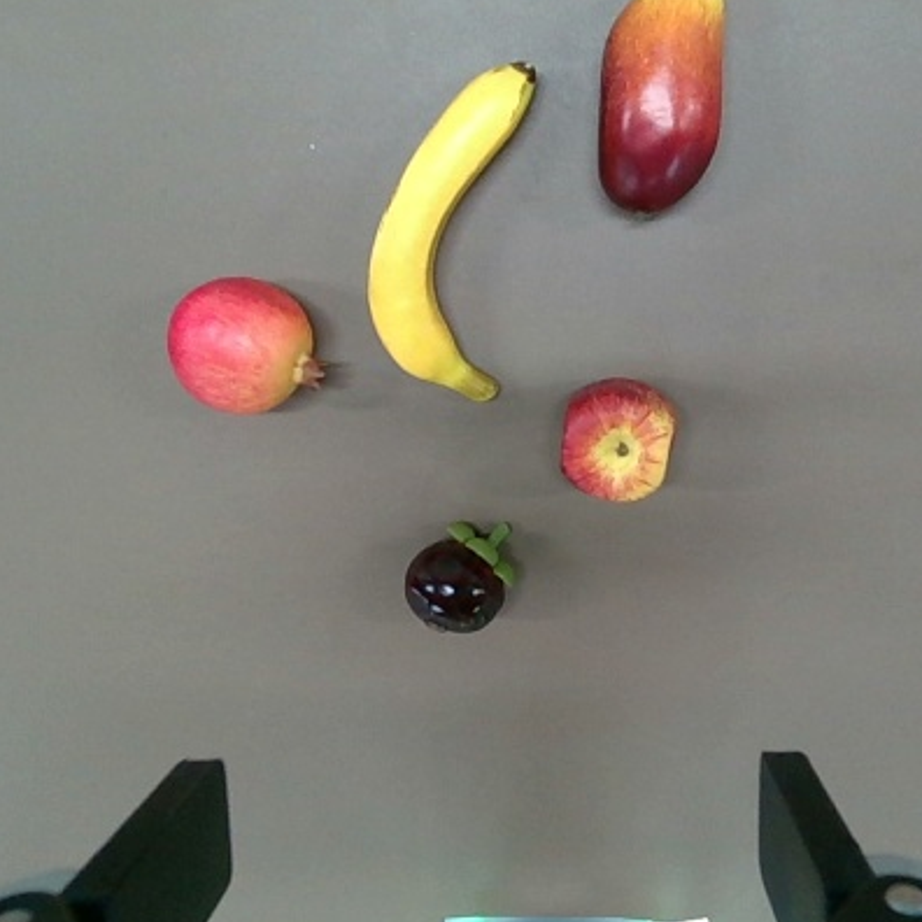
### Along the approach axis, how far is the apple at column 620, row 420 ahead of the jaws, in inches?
13.6 inches

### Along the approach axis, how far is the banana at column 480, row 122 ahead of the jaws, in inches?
13.2 inches

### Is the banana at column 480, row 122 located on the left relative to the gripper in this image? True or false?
true

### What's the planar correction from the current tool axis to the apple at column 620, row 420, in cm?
4.5 centimeters to the right and 4.1 centimeters up

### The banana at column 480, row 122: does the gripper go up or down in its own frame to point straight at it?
up

